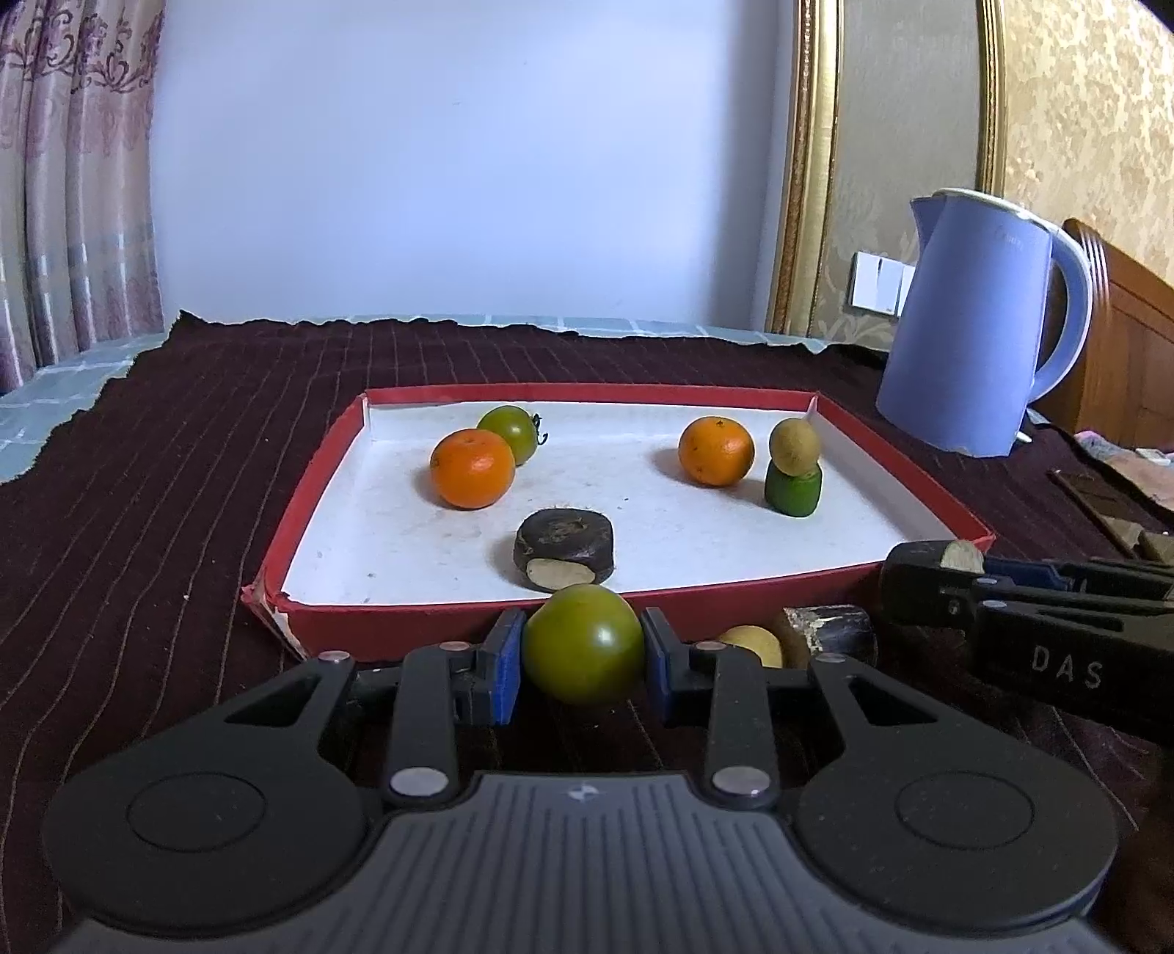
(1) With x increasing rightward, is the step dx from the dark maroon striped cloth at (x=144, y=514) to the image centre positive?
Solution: Yes
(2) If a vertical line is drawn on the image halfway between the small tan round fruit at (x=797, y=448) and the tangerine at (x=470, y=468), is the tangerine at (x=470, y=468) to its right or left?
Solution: Left
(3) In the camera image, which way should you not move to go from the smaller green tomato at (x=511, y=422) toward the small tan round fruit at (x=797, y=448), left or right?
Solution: Left
